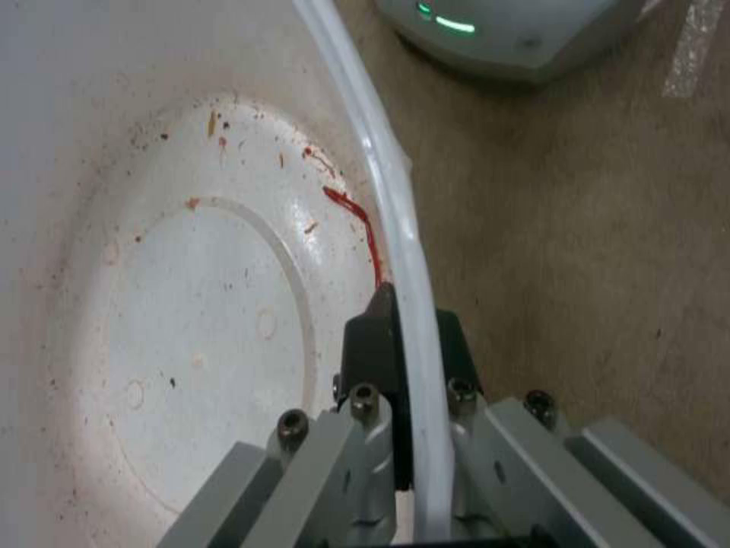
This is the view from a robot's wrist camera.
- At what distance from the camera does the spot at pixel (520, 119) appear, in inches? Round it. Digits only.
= 27
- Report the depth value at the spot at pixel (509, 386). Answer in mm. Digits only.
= 719
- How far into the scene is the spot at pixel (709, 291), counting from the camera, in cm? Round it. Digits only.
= 61
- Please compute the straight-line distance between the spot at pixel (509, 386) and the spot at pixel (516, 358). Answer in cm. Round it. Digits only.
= 4
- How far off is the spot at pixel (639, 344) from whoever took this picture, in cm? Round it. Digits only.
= 65
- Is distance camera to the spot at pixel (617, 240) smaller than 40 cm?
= no
